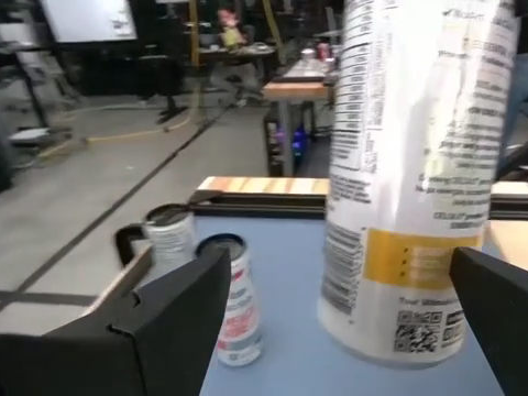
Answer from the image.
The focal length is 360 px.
What is the fingertip distance to the can @ 424,88? (in cm) Leave out the unit. Answer: 5.7
